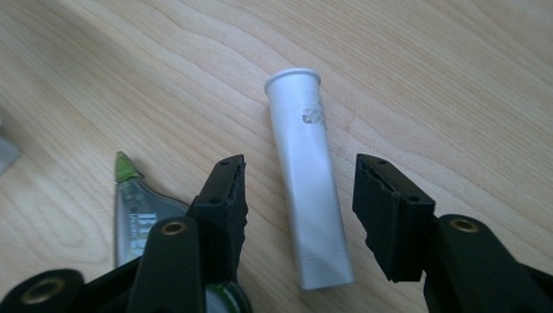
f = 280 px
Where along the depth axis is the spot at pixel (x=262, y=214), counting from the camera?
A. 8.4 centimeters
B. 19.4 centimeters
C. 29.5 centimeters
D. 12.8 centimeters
D.
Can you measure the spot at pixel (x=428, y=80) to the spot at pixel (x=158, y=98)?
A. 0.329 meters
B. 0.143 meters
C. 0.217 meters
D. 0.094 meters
B.
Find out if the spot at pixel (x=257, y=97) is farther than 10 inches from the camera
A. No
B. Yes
A.
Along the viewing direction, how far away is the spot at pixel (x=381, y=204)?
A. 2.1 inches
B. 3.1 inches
B.
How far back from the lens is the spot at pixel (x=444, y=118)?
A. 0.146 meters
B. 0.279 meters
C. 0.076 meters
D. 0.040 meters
A.
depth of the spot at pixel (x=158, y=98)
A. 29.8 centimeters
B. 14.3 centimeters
B.
